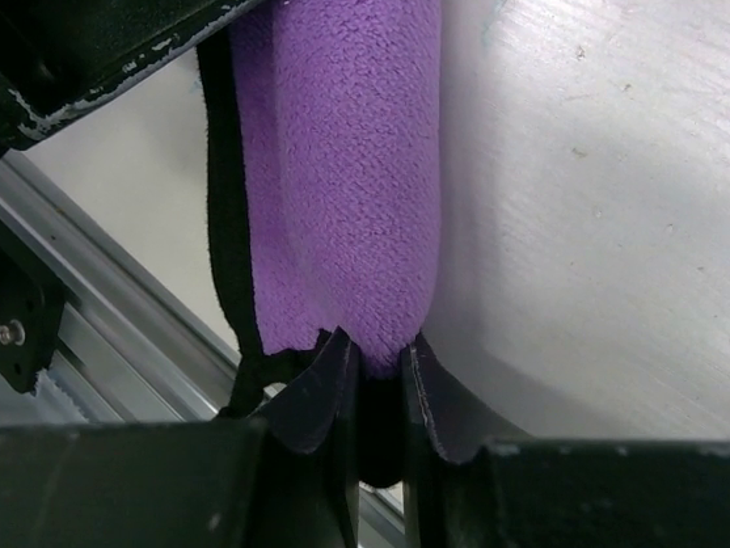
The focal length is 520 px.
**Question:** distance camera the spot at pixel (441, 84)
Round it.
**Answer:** It's roughly 6 inches from the lens.

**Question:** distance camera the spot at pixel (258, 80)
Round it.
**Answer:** It's roughly 6 inches from the lens.

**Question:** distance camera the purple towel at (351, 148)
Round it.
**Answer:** It's roughly 5 inches from the lens.

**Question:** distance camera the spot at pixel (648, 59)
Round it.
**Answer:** It's roughly 5 inches from the lens.

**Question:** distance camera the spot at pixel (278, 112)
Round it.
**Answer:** It's roughly 5 inches from the lens.

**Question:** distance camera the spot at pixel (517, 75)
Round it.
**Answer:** It's roughly 5 inches from the lens.

